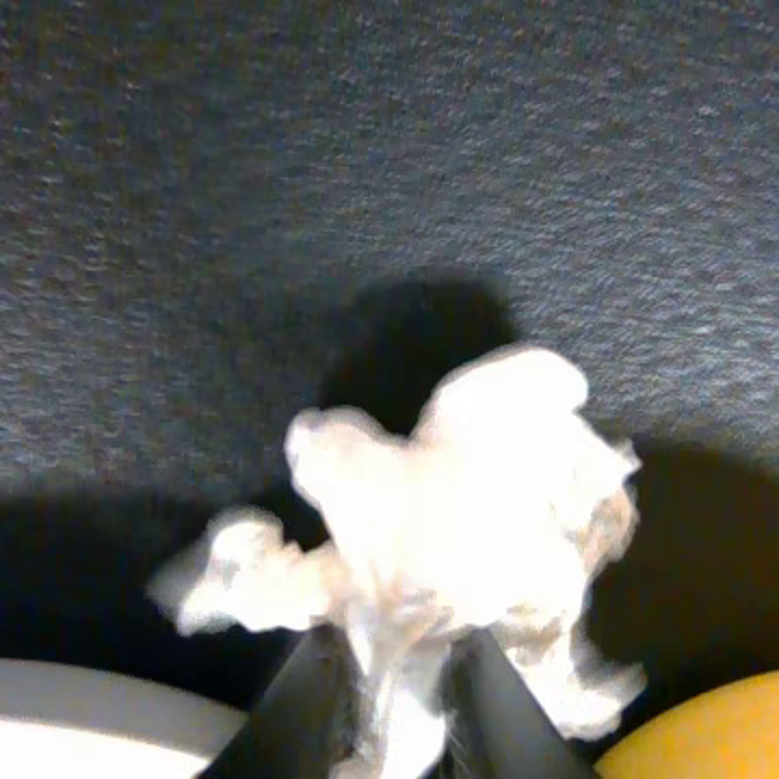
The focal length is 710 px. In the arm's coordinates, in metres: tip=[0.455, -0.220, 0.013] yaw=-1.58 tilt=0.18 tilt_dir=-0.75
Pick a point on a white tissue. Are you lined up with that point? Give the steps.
White tissue: at (477, 509)
Where the gripper would land: (397, 640)
Error right in the image ~ 0.011 m
Error up in the image ~ 0.018 m
Image right, in the arm's axes = (cos(yaw), sin(yaw)) = (cos(-1.58), sin(-1.58)) = (-0.009, -1.000)
Image up, in the arm's axes = (-sin(yaw), cos(yaw)) = (1.000, -0.009)
Move = error right * image right + error up * image up = 0.011 * (-0.009, -1.000) + 0.018 * (1.000, -0.009) = (0.018, -0.011) m
Target = tip + move = (0.455, -0.220) + (0.018, -0.011) = (0.473, -0.231) m
Distance to move = sqrt(0.018**2 + (-0.011)**2) = 0.021 m
Lined up (within 0.02 m)? 0.021 >= 0.02, so no
